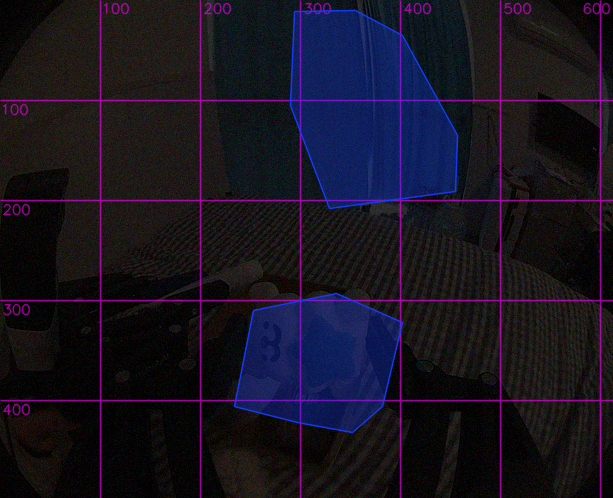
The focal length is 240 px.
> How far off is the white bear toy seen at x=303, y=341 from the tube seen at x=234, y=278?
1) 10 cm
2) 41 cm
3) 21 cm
1
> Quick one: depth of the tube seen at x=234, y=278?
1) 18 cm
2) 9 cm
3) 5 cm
1
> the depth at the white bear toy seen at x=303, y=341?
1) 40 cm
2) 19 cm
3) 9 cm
3
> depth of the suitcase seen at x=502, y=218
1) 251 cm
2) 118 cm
2
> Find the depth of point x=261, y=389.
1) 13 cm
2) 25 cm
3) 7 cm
2
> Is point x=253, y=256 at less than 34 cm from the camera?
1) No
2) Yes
1
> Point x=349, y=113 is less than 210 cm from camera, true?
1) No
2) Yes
2
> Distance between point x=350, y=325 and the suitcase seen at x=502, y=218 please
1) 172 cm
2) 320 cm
1
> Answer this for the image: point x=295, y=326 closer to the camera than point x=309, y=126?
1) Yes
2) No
1
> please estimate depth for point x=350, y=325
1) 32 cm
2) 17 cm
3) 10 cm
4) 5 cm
3
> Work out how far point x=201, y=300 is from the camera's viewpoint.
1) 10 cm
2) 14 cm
2
